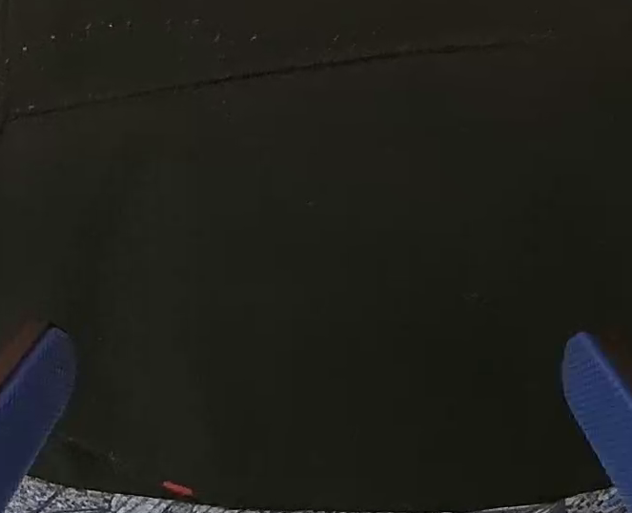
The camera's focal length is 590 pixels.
need distance pixel (x=274, y=406) to pixel (x=502, y=486)
In centimeters, please. Digits only. 6.7
Distance, pixel (x=400, y=91) to pixel (x=203, y=407), in centimeters? Digits only. 10.3
Can you measure pixel (x=310, y=412) to pixel (x=2, y=397), in centimeters? Digits only. 8.9
